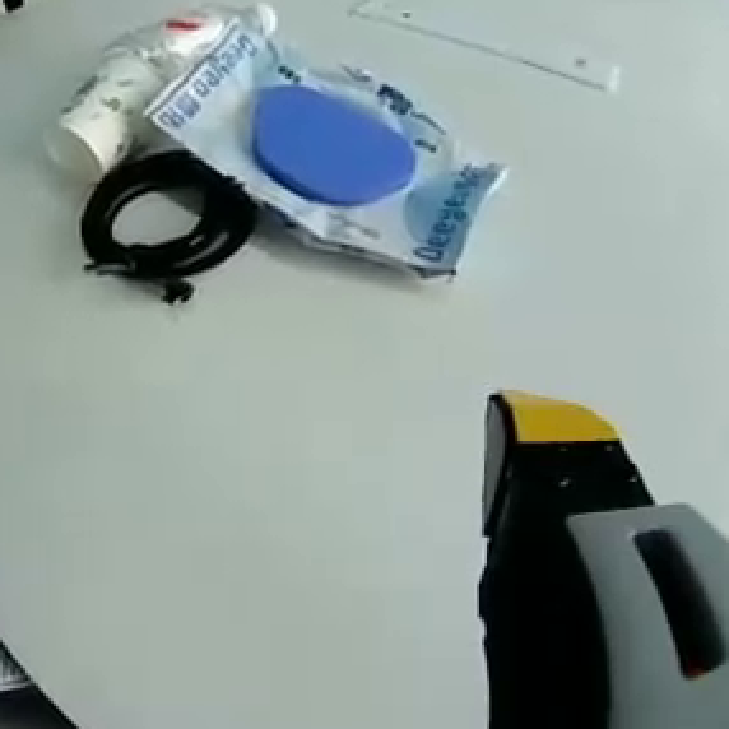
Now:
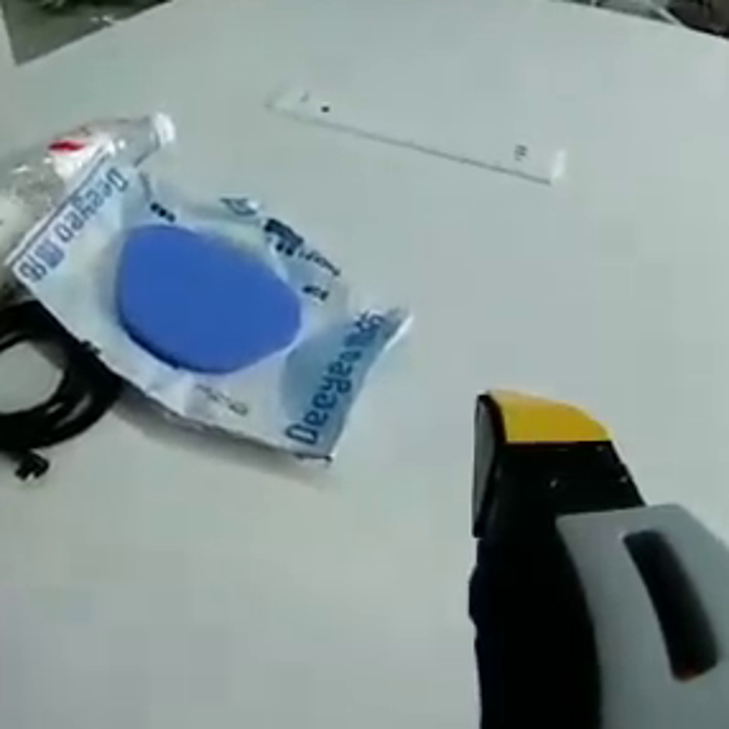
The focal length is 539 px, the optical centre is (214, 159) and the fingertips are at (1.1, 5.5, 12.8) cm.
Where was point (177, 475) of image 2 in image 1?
[315, 293]
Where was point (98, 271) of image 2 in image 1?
[234, 123]
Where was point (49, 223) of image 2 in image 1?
[187, 79]
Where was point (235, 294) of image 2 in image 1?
[359, 142]
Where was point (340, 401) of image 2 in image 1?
[458, 227]
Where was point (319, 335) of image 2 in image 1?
[431, 180]
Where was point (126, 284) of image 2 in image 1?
[261, 132]
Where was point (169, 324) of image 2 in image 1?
[303, 165]
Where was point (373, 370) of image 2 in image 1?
[481, 207]
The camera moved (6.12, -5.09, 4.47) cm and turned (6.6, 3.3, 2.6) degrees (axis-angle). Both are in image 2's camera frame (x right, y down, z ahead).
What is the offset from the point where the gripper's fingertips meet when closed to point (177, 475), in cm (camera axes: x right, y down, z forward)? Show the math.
In image 1: (315, 293)
Lens distortion: too large to triangulate
Depth ≈ 22.9 cm
Right of the camera ≈ -1.8 cm
Down from the camera ≈ 15.4 cm
From the fingertips = (right, down, depth) - fingertips = (-1.8, 15.4, 22.9) - (1.1, 5.5, 12.8) = (-2.9, 9.9, 10.1) cm
Would closing now pinch that exact spot? no
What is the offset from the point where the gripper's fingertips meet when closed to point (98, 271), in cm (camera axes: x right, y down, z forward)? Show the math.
In image 1: (234, 123)
Lens distortion: small
Corrected for the turn = (234, 123) rotated by (-6.6, -3.3, -2.6) degrees = (203, 185)
Shift in x = 203 - 98 = 105 px
Pixels from centre = 203 - 214 = -11 px
Depth = (focal length * move right - pixels from centre * move ahead) / shift = (539 * 6.12 - (-11) * 4.47) / 105 = (3298.68 - (-49.17)) / 105 = 3347.85 / 105 = 31.9 cm
Right of the camera ≈ -7.1 cm
Down from the camera ≈ 6.8 cm
From the fingertips = (right, down, depth) - fingertips = (-7.1, 6.8, 31.9) - (1.1, 5.5, 12.8) = (-8.2, 1.3, 19.1) cm
Would closing now pinch that exact spot? no
